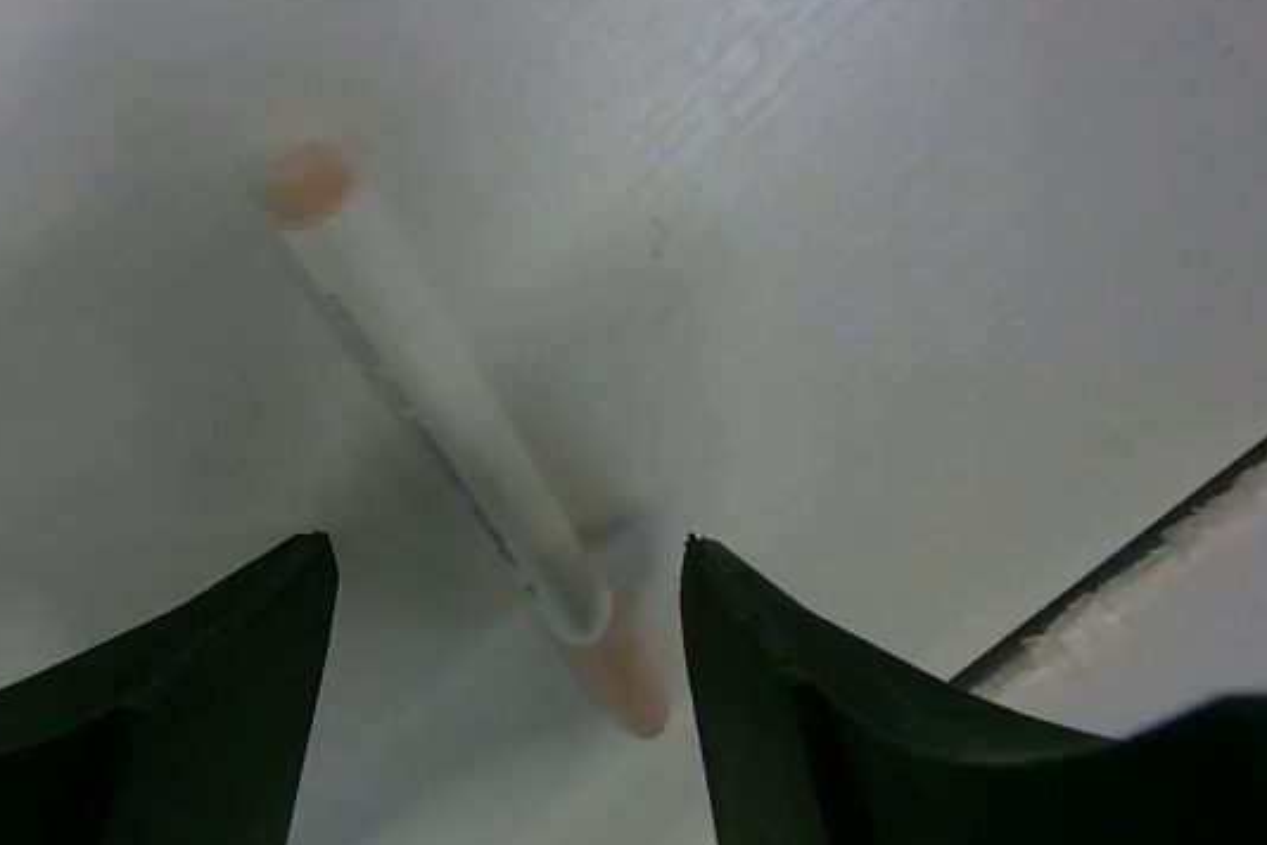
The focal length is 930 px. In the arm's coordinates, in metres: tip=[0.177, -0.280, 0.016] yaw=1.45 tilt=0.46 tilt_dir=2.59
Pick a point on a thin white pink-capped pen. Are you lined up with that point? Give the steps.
Thin white pink-capped pen: at (354, 255)
Where the gripper would land: (491, 534)
Offset right in the picture ≈ -0.017 m
Offset up in the picture ≈ 0.049 m
Picture right, in the arm's axes = (cos(yaw), sin(yaw)) = (cos(1.45), sin(1.45)) = (0.121, 0.993)
Picture up, in the arm's axes = (-sin(yaw), cos(yaw)) = (-0.993, 0.121)
Move = offset right · picture right + offset up · picture up = -0.017 · (0.121, 0.993) + 0.049 · (-0.993, 0.121) = (-0.051, -0.011) m
Target = tip + move = (0.177, -0.280) + (-0.051, -0.011) = (0.126, -0.291) m
Distance to move = √((-0.051)² + (-0.011)²) = 0.052 m
Lined up (within 0.02 m)? 0.052 ≥ 0.02, so no
